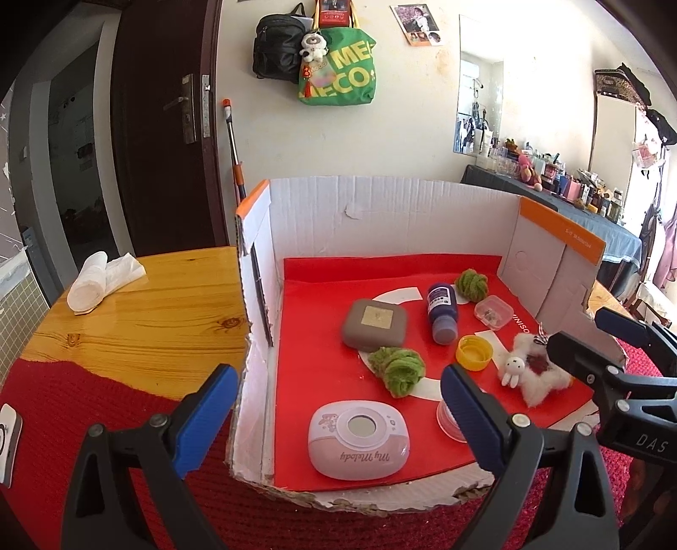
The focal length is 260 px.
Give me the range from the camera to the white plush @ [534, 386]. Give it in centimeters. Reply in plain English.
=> In this image, the depth of the white plush @ [534, 386] is roughly 14 cm.
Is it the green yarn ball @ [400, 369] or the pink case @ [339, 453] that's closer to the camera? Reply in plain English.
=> Between the green yarn ball @ [400, 369] and the pink case @ [339, 453], the lens is nearest to the pink case.
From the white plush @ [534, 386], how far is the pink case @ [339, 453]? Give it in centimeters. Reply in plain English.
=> The direct distance between the white plush @ [534, 386] and the pink case @ [339, 453] works out to 14 cm.
